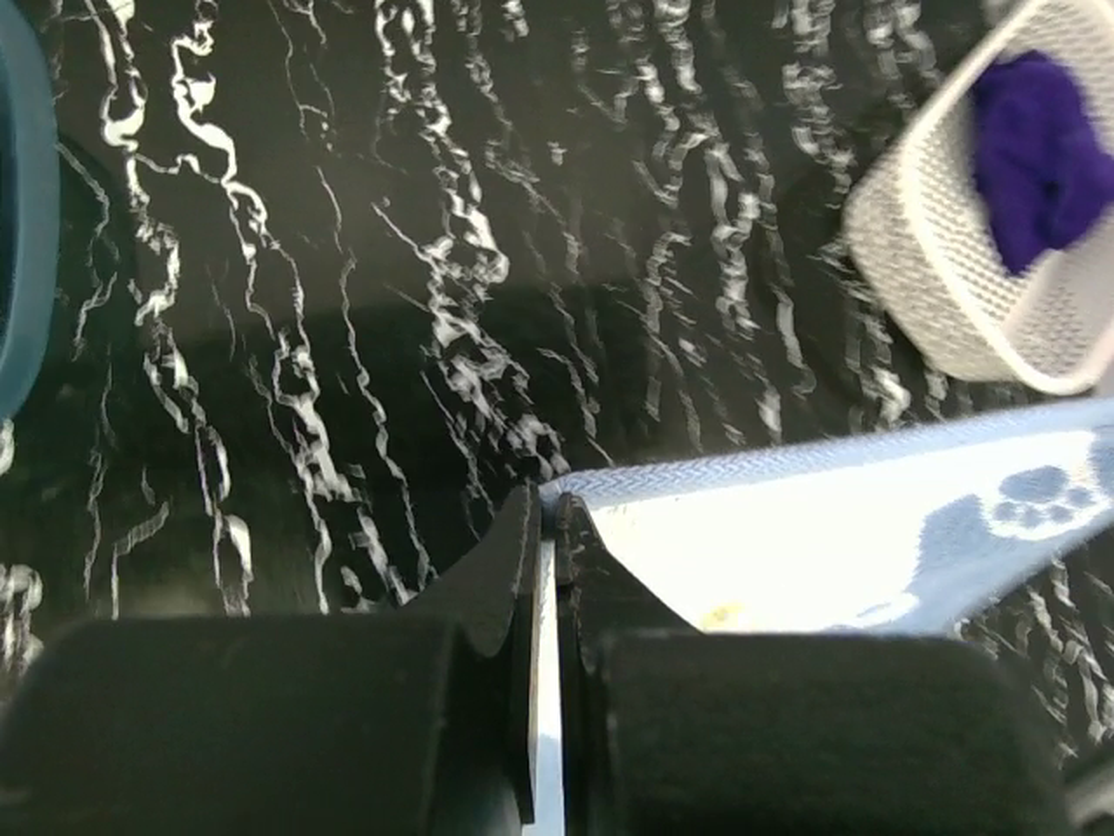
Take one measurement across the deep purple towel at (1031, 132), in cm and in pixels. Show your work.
True size ≈ 16.9 cm
Edge pixels: (1008, 61), (1069, 244)
Size in the image = √((1069 - 1008)² + (244 - 61)²) = 193 px
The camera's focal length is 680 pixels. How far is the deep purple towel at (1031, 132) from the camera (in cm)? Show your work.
Depth = focal length × true size / size in the image = 680 × 16.9 / 193 = 59.5 cm
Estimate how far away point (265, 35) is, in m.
0.408
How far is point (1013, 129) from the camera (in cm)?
56.9
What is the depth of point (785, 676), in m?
0.032
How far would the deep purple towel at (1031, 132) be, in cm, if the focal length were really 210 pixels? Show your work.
Depth = focal length × true size / size in the image = 210 × 16.9 / 193 = 18.4 cm
